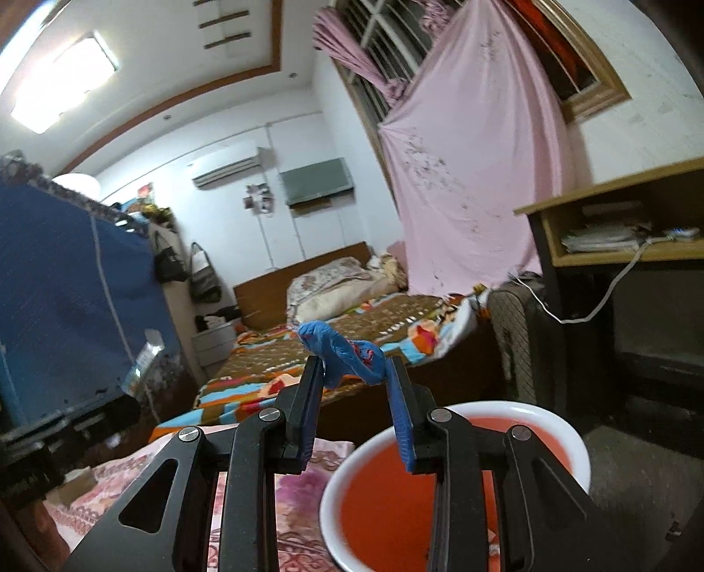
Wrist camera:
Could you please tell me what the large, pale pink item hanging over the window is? It is a pink cloth hung as a curtain.
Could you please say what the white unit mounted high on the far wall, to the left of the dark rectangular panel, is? An air conditioner
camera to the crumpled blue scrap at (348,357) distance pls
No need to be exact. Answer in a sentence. It's about 0.1 m away.
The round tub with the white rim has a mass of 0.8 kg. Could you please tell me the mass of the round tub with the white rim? The tub has a mass of 0.8 kg.
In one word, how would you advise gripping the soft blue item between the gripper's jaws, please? Gently
